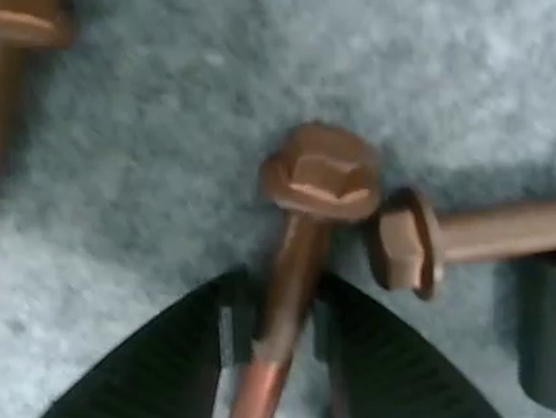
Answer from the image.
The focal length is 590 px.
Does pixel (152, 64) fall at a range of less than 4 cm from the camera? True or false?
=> false
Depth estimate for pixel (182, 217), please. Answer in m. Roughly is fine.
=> 0.11 m
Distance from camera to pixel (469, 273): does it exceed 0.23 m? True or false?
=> false
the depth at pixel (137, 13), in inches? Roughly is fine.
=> 4 in
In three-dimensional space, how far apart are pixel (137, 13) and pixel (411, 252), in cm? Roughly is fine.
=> 6 cm
